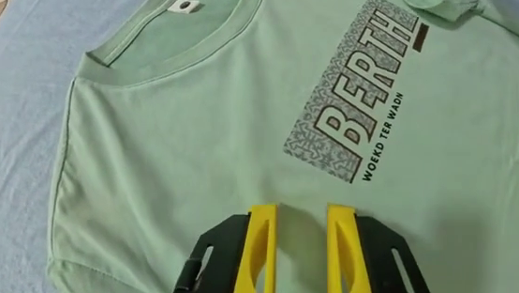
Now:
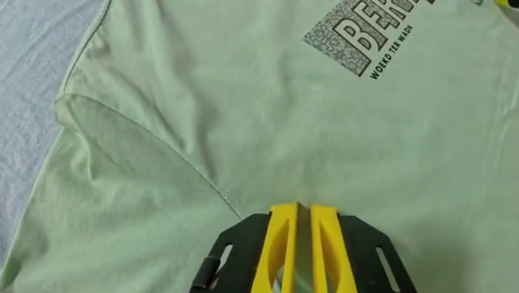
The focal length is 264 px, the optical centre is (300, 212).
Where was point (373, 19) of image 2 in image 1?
[357, 97]
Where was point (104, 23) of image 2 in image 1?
[69, 158]
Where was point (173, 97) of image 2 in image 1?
[162, 252]
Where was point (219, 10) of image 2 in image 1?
[185, 127]
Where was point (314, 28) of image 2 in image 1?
[293, 131]
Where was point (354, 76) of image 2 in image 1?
[346, 185]
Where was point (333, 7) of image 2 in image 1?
[311, 93]
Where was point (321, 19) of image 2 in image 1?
[300, 115]
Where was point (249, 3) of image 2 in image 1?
[216, 110]
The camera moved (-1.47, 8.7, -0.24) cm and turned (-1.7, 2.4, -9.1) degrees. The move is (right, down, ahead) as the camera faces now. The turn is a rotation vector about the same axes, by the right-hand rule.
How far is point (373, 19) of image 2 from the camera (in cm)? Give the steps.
Match in image 1: (357, 97)
Lens distortion: too large to triangulate
Depth ≈ 20.1 cm
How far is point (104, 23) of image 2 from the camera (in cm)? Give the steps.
Match in image 1: (69, 158)
Lens distortion: too large to triangulate
Depth ≈ 16.1 cm
